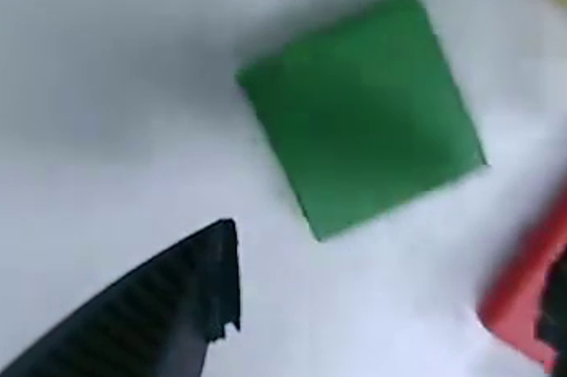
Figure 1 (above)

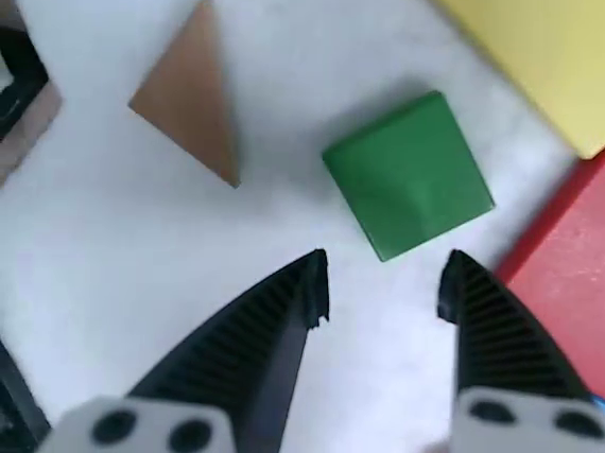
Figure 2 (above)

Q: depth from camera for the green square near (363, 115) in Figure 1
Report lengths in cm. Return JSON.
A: {"answer_cm": 13.4}
